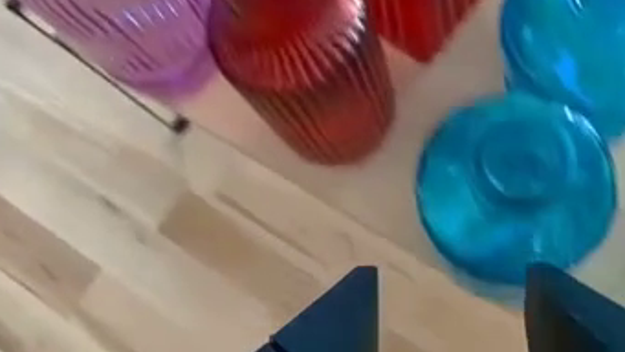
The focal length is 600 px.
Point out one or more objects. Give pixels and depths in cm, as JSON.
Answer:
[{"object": "round blue vase", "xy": [514, 187], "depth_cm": 17.1}]

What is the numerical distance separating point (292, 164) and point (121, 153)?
240 mm

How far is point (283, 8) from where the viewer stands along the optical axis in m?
0.187

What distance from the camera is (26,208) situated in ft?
1.620

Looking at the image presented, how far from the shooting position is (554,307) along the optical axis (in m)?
0.083

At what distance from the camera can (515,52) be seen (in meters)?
0.199

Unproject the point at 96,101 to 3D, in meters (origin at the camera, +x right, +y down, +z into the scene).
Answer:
(-0.171, -0.059, 0.506)

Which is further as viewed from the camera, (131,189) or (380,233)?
(131,189)

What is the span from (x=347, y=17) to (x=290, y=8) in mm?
23

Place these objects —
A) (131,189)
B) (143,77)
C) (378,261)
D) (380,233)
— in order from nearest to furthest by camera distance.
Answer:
(380,233), (143,77), (378,261), (131,189)

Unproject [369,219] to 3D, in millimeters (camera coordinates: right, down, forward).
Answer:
(27, 20, 274)

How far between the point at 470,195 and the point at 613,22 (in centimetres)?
7.4

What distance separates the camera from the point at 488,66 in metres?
0.278

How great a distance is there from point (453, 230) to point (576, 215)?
0.124ft

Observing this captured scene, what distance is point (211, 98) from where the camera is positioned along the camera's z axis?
31.0 centimetres

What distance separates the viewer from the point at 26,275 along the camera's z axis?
47.7 cm

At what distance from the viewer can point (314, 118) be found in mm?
228

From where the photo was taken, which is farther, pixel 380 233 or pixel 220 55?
pixel 380 233
